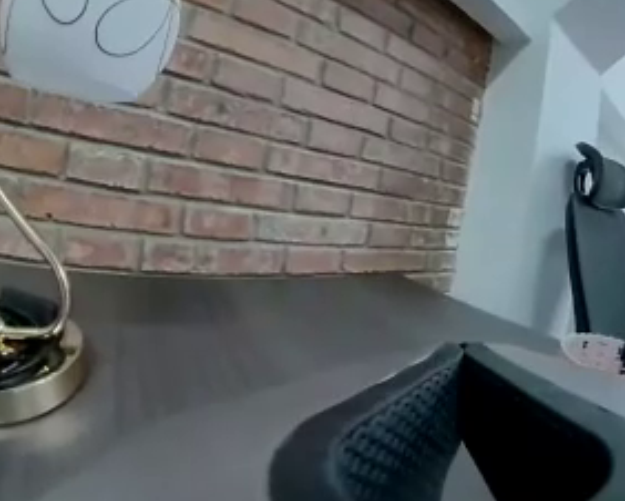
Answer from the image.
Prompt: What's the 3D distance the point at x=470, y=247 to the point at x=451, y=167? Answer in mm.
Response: Approx. 225 mm

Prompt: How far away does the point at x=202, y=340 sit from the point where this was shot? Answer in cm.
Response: Approx. 40.1 cm

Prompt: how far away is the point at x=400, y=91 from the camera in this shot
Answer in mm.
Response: Approx. 662 mm

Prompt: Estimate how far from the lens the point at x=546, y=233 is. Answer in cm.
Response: Approx. 72.9 cm

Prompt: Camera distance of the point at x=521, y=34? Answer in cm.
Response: Approx. 61.3 cm

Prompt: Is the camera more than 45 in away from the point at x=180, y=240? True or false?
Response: False

